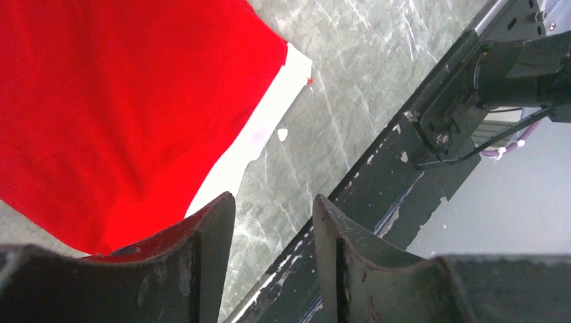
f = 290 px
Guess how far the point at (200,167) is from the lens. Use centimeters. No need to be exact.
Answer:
Around 20 centimeters.
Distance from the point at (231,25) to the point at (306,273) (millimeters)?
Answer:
Around 215 millimeters.
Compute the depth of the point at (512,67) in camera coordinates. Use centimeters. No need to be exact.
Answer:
Around 26 centimeters.
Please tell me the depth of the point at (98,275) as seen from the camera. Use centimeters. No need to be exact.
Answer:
Around 4 centimeters.
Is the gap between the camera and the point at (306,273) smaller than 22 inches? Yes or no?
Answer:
Yes.
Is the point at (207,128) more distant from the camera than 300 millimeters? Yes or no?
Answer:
No.
